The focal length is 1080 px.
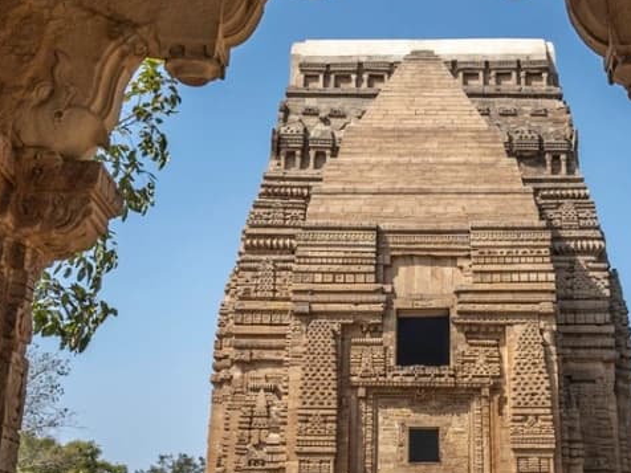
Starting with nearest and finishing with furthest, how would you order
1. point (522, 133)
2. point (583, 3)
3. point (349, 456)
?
1. point (583, 3)
2. point (349, 456)
3. point (522, 133)

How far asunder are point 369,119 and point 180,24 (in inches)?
803

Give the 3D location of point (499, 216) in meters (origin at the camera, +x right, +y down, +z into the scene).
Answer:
(3.93, -0.42, 22.80)

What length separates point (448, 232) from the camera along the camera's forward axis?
2268 centimetres

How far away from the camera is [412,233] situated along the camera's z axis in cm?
2282

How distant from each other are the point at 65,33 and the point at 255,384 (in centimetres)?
1825

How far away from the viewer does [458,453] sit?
20.8 m

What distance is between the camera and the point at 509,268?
71.9 feet

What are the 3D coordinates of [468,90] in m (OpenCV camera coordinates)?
(3.87, -3.68, 26.87)

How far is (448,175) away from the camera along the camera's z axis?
2368 cm

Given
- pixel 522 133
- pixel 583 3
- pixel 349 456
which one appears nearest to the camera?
pixel 583 3

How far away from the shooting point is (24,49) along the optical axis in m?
4.68

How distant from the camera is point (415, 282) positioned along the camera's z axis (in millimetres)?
22513

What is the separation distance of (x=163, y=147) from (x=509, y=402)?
13.0 m

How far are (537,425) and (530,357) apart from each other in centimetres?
143

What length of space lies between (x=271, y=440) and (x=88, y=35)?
17.6m

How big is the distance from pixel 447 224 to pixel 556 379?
4.03 meters

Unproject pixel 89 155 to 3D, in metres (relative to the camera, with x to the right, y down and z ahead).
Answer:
(-0.97, -0.35, 4.77)

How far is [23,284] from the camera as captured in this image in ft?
15.5

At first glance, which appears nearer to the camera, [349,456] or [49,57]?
[49,57]

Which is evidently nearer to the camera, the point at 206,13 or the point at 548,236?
the point at 206,13

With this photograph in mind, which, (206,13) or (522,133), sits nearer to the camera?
(206,13)

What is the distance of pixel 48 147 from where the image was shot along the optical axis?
467 cm
